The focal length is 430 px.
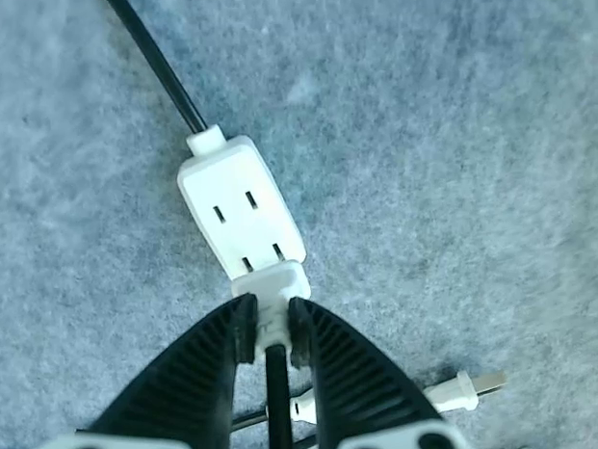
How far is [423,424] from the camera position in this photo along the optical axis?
0.256ft

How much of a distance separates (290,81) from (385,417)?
112mm

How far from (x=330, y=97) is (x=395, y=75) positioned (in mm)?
24

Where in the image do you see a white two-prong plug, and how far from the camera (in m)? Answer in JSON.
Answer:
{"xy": [270, 281], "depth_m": 0.142}

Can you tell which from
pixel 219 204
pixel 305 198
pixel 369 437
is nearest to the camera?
pixel 369 437

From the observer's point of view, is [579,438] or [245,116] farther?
[579,438]

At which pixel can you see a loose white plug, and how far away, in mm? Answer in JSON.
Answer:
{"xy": [462, 388], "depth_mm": 190}

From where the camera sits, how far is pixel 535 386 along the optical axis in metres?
0.211

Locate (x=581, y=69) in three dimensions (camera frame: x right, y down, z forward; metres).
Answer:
(0.103, -0.056, 0.156)

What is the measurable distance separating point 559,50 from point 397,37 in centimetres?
5.9

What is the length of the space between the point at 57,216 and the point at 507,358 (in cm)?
20.3

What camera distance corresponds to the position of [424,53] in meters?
0.150

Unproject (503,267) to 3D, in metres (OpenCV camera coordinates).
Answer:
(0.087, 0.018, 0.185)

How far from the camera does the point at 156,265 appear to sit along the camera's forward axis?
0.172 metres

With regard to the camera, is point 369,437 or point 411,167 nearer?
point 369,437

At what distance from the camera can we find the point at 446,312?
191mm

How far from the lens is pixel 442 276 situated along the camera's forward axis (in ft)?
0.602

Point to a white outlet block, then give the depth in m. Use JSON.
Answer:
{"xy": [240, 211], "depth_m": 0.147}

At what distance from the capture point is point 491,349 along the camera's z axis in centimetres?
20.0

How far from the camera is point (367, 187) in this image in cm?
16.7
